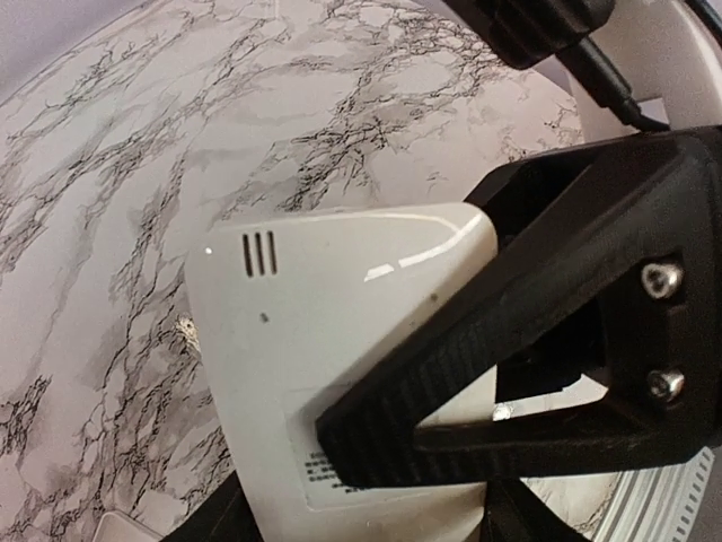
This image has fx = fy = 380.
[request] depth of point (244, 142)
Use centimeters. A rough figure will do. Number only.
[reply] 28
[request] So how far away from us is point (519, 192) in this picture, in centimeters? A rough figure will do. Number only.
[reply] 10
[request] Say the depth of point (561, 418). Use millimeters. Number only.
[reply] 65
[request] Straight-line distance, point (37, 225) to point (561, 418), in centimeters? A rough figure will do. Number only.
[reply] 35
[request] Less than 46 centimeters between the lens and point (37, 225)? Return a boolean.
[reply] True
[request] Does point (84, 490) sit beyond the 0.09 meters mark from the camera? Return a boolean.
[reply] True
